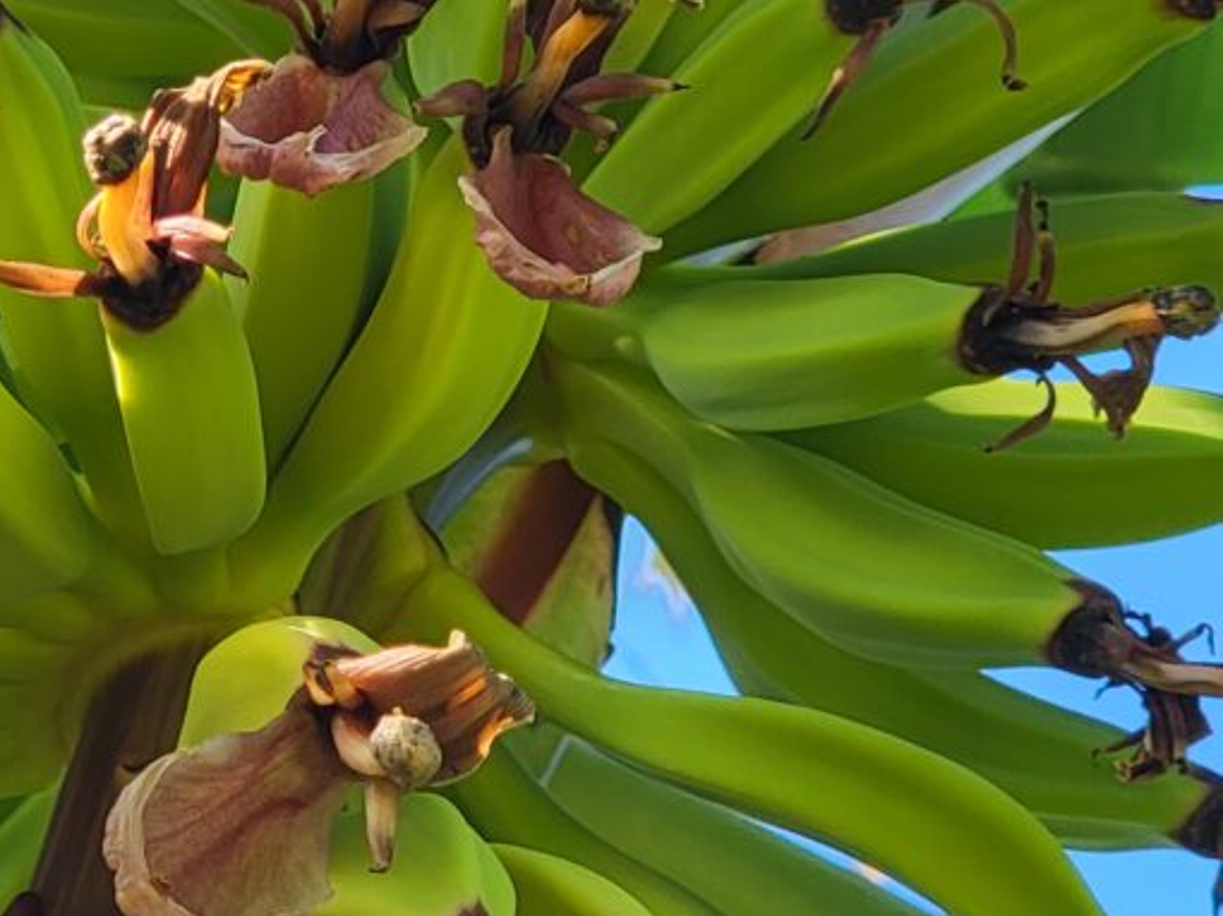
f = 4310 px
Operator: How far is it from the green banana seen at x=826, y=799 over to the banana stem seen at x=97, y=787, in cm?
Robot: 11.9
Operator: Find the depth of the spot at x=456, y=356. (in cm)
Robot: 70.1
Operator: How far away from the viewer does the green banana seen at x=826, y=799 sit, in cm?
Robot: 70.1
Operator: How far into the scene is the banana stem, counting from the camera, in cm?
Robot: 70.8
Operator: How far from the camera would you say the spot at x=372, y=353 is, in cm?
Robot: 72.0
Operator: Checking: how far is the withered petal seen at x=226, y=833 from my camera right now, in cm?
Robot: 62.8
